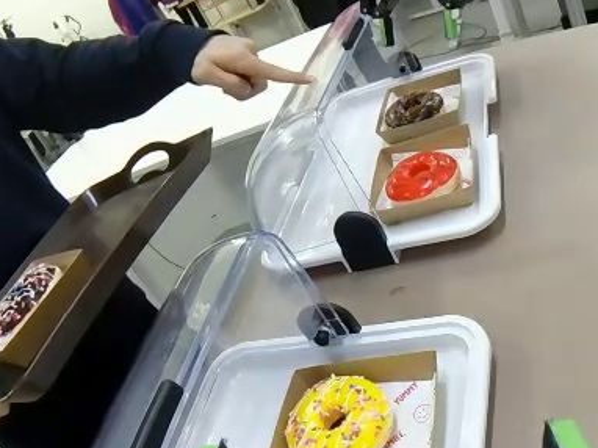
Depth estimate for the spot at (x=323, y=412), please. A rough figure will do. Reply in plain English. In camera coordinates, the spot at (x=323, y=412) has a depth of 46 cm.
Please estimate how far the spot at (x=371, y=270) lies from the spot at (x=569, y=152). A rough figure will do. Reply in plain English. The distance separating the spot at (x=371, y=270) and the spot at (x=569, y=152) is roughly 28 cm.
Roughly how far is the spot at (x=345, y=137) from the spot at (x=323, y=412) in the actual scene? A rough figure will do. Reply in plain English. Measured point to point, the spot at (x=345, y=137) and the spot at (x=323, y=412) are 55 cm apart.
